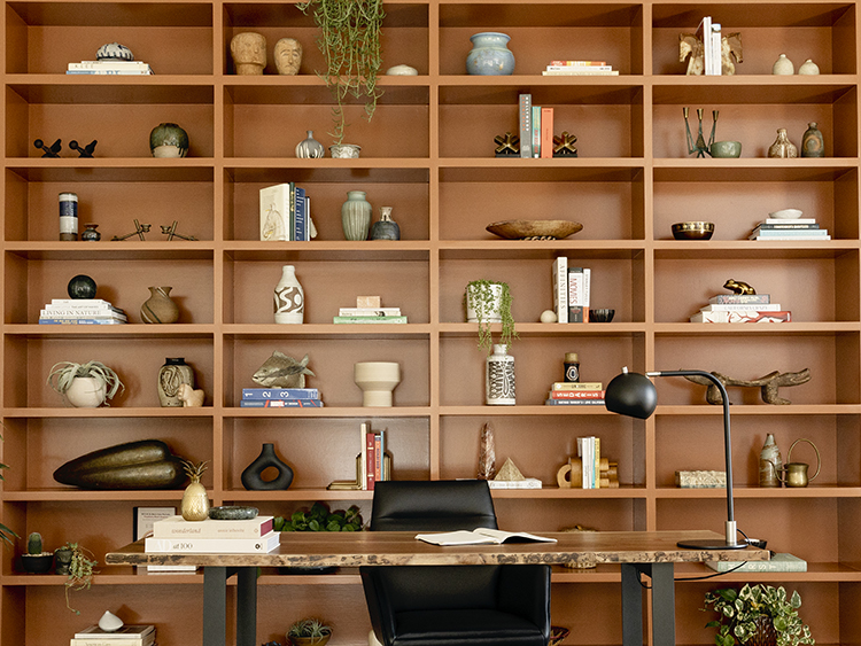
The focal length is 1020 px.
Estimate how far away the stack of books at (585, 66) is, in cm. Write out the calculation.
Opposite edges: (542, 71), (618, 71)
True span ≈ 32.8 cm
Span in the image = 618 - 542 = 76 px
Depth = focal length * true span / span in the image = 1020 * 32.8 / 76 = 440.2 cm
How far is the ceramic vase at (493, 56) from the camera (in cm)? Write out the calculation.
Opposite edges: (465, 61), (515, 61)
True span ≈ 21.4 cm
Span in the image = 515 - 465 = 50 px
Depth = focal length * true span / span in the image = 1020 * 21.4 / 50 = 436.6 cm
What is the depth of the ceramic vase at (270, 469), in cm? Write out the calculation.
Opposite edges: (241, 472), (294, 472)
True span ≈ 22.9 cm
Span in the image = 294 - 241 = 53 px
Depth = focal length * true span / span in the image = 1020 * 22.9 / 53 = 440.7 cm
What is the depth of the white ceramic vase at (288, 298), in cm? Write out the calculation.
Opposite edges: (287, 264), (289, 323)
True span ≈ 25.6 cm
Span in the image = sqrt((289 - 287)^2 + (323 - 264)^2) = 59 px
Depth = focal length * true span / span in the image = 1020 * 25.6 / 59 = 442.6 cm
